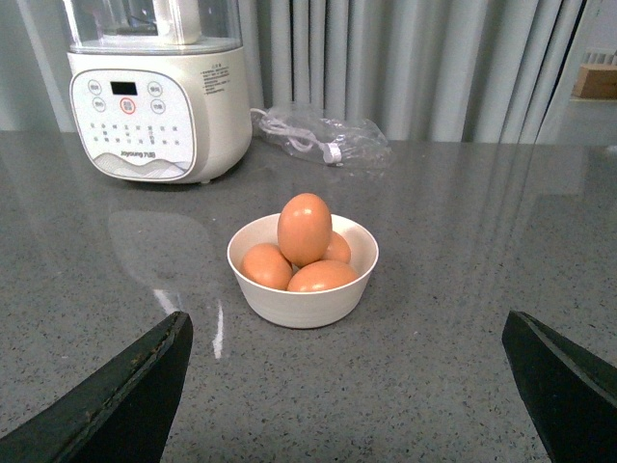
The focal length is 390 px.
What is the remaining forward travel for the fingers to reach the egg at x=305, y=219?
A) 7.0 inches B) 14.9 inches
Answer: A)
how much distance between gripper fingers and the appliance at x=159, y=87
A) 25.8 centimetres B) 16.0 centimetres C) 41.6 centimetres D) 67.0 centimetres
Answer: C)
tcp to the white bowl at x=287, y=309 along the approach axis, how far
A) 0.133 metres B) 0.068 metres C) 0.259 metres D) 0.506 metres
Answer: A)
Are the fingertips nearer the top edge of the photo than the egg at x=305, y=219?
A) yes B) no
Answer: B)
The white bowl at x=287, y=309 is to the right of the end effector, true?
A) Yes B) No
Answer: B)
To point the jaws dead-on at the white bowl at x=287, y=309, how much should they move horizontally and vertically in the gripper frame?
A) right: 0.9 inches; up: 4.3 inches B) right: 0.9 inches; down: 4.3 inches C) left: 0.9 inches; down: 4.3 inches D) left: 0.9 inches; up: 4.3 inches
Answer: C)
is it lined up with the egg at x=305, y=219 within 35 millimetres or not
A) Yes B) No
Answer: B)
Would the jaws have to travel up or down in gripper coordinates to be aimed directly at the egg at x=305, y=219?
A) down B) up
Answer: A)
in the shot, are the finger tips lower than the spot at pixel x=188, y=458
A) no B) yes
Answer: A)
